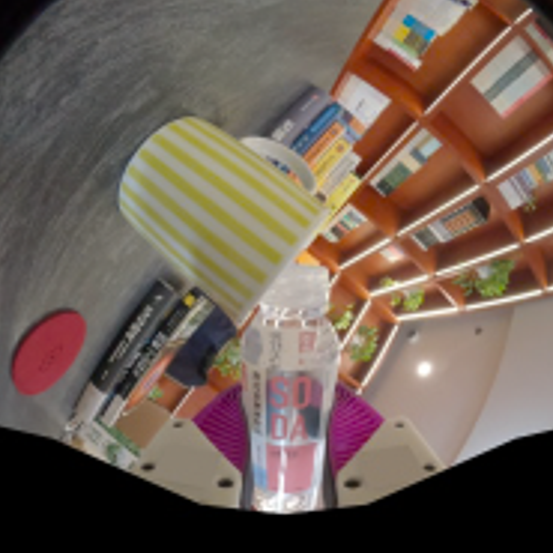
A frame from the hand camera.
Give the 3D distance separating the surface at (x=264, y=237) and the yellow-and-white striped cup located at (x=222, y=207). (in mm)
My estimate is 22 millimetres.
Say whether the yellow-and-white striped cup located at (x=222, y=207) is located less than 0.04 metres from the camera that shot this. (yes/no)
no
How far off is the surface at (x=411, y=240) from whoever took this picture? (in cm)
Looks like 171.6 centimetres.
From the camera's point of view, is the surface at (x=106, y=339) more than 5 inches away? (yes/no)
yes
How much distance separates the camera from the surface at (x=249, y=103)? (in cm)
Approximately 16.0 centimetres.
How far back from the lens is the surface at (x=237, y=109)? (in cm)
The depth is 15.5 centimetres.
